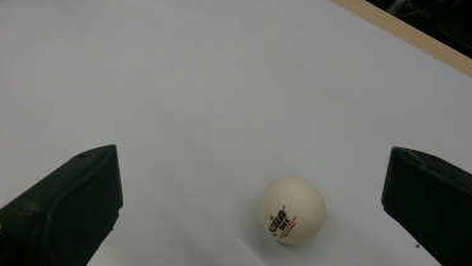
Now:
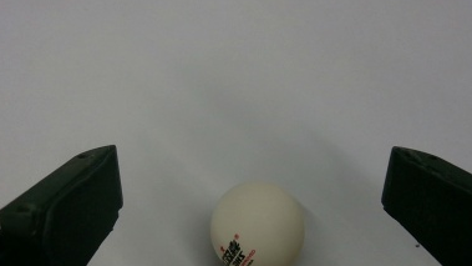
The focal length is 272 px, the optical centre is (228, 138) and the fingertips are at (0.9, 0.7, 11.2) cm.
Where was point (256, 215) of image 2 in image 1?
[296, 194]
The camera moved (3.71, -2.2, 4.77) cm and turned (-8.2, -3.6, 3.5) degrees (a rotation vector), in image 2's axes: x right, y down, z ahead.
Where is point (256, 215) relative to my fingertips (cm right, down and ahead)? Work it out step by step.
Match in image 1: (296, 194)
Lens distortion: small
With the camera's turn undone = (296, 194) rotated by (8.2, 3.6, -3.5) degrees = (315, 150)
Disparity in y = 150 - 215 = -65 px
Pixels from centre = 150 - 138 = 12 px
Depth = (focal length * move down - pixels from centre * move ahead) / disparity = (272 * (-2.2) - 12 * 4.77) / (-65) = (-598.4 - 57.24) / (-65) = -655.64 / (-65) = 10.1 cm
Right of the camera = (x - centre x) * depth / focal length = (256 - 228) * 10.1 / 272 = 1.0 cm
Down from the camera = (y - centre y) * depth / focal length = (215 - 138) * 10.1 / 272 = 2.9 cm
Offset = (right, down, depth) - fingertips = (1.0, 2.9, 10.1) - (0.9, 0.7, 11.2) = (0.1, 2.2, -1.1) cm
Between the fingers? maybe
